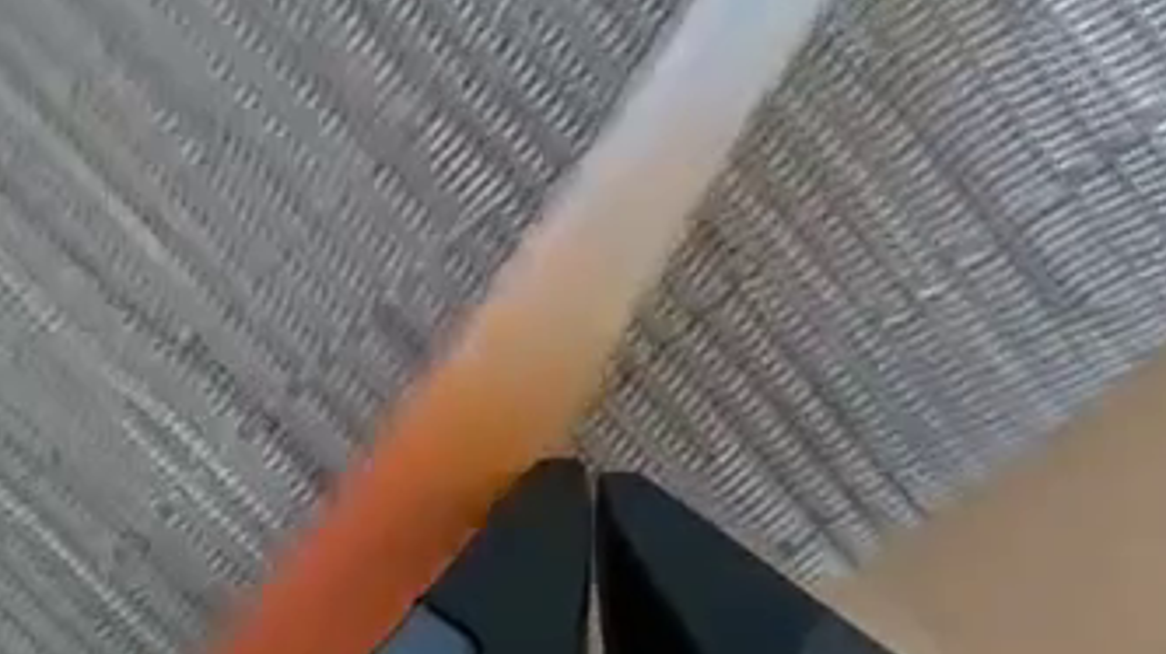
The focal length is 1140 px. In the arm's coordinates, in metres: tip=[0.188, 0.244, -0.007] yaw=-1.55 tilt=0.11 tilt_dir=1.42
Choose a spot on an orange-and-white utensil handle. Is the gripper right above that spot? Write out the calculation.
Orange-and-white utensil handle: at (593, 253)
Where the gripper would land: (597, 451)
Error right in the image ≈ -0.001 m
Error up in the image ≈ 0.025 m
Image right, in the arm's axes = (cos(yaw), sin(yaw)) = (cos(-1.55), sin(-1.55)) = (0.021, -1.000)
Image up, in the arm's axes = (-sin(yaw), cos(yaw)) = (1.000, 0.021)
Move = error right × image right + error up × image up = -0.001 × (0.021, -1.000) + 0.025 × (1.000, 0.021) = (0.025, 0.002) m
New position = tip + move = (0.188, 0.244) + (0.025, 0.002) = (0.213, 0.246) m
Distance to move = √(0.025² + 0.002²) = 0.025 m
Lined up (within 0.02 m)? 0.025 ≥ 0.02, so no
